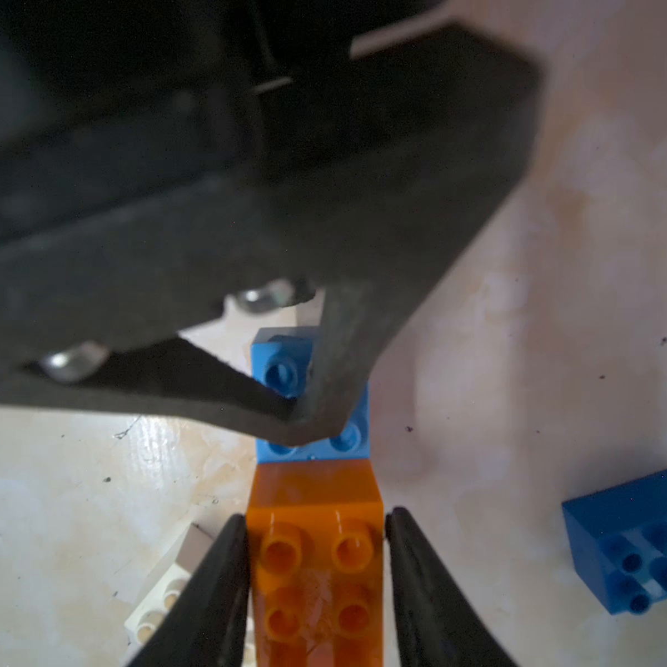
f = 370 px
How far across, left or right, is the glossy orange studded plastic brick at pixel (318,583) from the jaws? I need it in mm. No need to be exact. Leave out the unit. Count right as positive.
-1
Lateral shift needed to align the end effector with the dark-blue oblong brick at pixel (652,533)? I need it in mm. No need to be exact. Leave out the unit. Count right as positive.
119
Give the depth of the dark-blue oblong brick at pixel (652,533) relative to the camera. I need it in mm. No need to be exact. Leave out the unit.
135
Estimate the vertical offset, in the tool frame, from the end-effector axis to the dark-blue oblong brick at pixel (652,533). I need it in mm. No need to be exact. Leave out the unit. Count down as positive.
36
